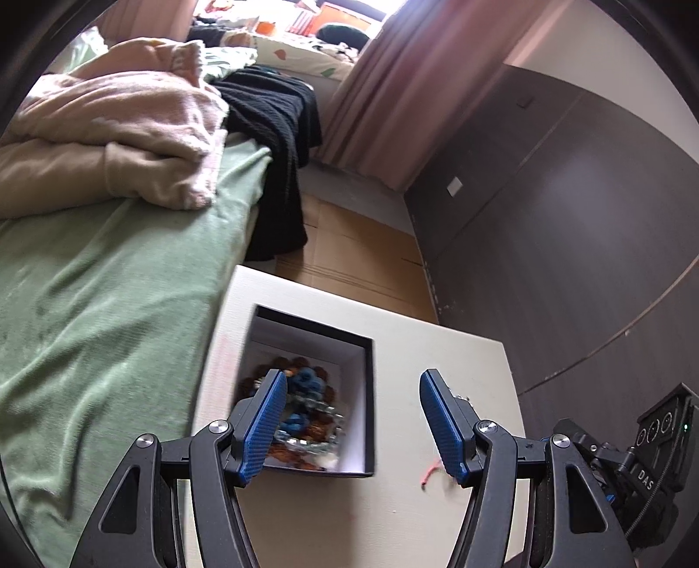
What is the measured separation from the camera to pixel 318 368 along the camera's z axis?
0.754 feet

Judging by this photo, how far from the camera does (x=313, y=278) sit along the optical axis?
91.6 cm

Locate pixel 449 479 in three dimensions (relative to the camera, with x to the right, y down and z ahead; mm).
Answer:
(109, 194, 237)

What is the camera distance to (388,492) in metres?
0.204

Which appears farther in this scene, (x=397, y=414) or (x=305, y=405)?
(x=397, y=414)

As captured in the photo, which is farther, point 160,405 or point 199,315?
point 199,315

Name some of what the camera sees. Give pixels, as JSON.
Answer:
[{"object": "green-covered bed", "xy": [88, 306]}]

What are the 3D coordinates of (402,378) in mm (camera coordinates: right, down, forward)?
(57, 83, 289)

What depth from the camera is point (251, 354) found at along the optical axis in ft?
0.717

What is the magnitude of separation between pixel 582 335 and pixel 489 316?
36.2cm

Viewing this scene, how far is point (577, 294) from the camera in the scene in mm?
549

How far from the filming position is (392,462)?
0.225 meters

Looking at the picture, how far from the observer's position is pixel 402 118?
117.7 centimetres

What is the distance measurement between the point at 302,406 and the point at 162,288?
17.5cm

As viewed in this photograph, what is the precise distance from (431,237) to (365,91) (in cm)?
83.2

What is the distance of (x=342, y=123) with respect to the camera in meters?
1.174

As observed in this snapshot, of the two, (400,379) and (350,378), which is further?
(400,379)

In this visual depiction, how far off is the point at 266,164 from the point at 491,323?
816mm
